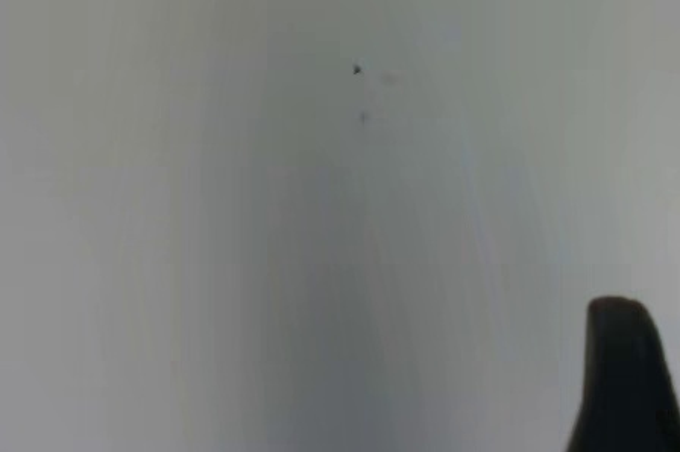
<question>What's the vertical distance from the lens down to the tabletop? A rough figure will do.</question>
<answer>41 centimeters.</answer>
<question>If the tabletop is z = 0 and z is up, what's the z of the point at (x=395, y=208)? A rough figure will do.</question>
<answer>0 centimeters.</answer>
